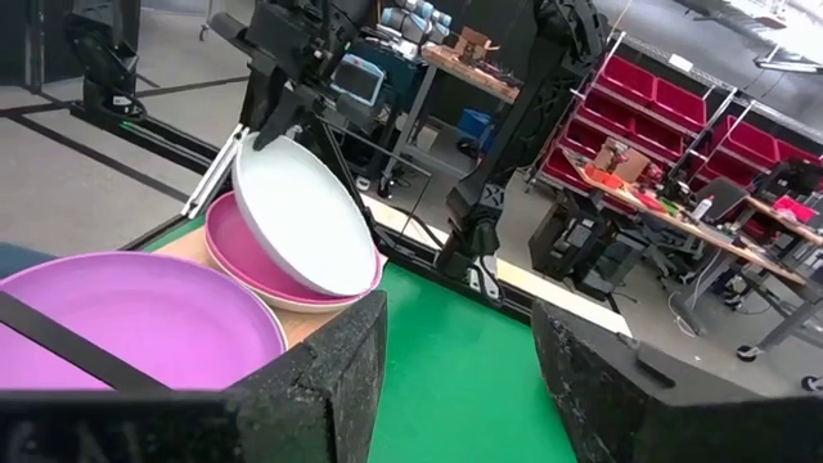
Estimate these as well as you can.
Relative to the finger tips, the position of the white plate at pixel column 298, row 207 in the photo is higher.
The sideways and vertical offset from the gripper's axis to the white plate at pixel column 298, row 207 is 147 mm to the left and 86 mm down.
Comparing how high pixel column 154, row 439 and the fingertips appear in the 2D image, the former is lower.
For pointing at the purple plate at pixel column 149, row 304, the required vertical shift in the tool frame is down.
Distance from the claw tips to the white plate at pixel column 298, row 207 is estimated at 408 mm.
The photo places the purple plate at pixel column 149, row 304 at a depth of 333 mm.
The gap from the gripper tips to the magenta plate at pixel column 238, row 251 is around 375 mm.
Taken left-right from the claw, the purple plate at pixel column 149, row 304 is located 225 mm to the left.
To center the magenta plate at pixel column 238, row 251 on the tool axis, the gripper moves 194 mm to the left and 112 mm down.
